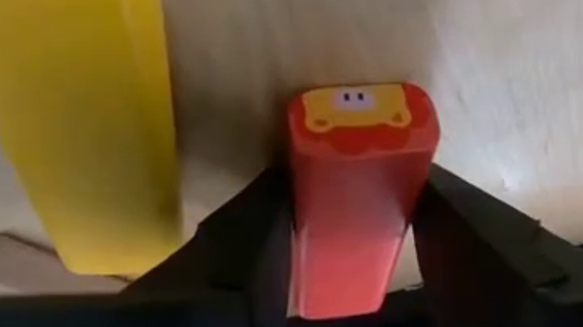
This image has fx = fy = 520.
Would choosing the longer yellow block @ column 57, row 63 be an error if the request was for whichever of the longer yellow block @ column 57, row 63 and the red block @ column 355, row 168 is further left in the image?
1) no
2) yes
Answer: 1
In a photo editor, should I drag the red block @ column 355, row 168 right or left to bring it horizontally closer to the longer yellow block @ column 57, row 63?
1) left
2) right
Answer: 1
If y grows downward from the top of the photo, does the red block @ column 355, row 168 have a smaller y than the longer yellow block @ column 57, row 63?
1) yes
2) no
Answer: 2
